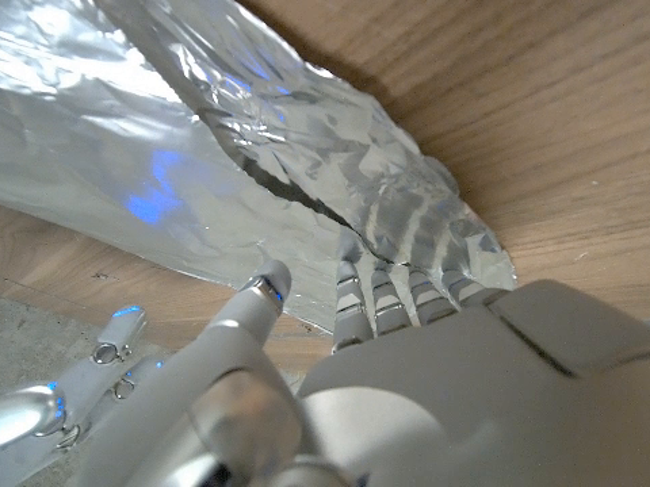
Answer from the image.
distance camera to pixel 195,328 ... 0.526 m
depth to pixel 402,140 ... 0.113 m
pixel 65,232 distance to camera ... 0.288 m
